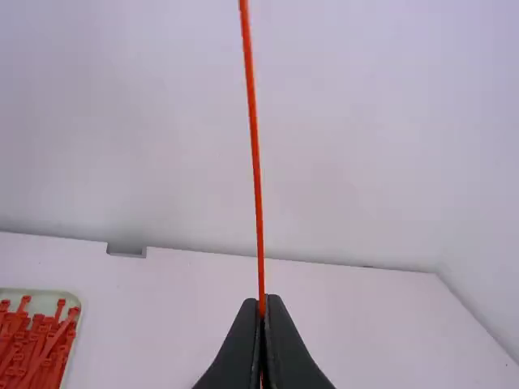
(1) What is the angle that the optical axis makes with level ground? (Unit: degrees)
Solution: About 27 deg
